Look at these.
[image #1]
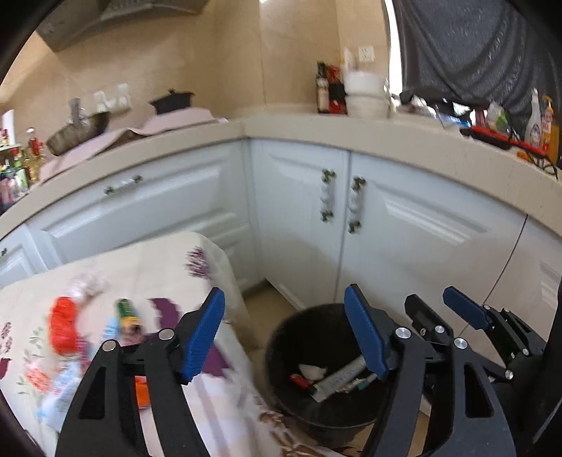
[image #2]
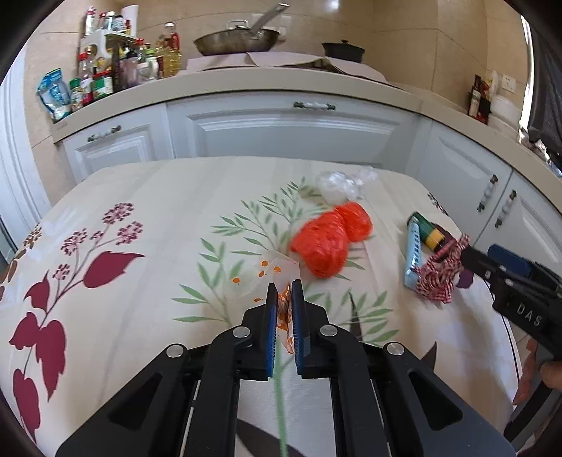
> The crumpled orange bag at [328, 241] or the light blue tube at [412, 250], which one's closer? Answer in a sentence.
Between the light blue tube at [412, 250] and the crumpled orange bag at [328, 241], the one that comes first in depth is the crumpled orange bag.
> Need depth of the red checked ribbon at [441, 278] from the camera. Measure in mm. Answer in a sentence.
The camera depth at the red checked ribbon at [441, 278] is 149 mm.
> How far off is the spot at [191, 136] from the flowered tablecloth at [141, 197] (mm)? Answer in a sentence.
Between the flowered tablecloth at [141, 197] and the spot at [191, 136], the distance is 305 mm.
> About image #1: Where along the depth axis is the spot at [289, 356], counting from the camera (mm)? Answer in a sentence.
The camera is separated from the spot at [289, 356] by 402 mm.
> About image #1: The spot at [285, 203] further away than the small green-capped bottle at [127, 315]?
Yes
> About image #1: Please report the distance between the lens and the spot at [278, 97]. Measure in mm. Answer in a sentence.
In camera coordinates, the spot at [278, 97] has a depth of 694 mm.
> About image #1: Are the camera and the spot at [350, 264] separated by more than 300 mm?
Yes
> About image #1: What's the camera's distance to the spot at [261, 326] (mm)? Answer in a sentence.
The estimated depth of the spot at [261, 326] from the camera is 815 mm.
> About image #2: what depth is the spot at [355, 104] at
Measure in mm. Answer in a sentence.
The spot at [355, 104] has a depth from the camera of 514 mm.
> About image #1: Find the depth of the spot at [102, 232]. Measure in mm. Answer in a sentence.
The camera depth at the spot at [102, 232] is 462 mm.
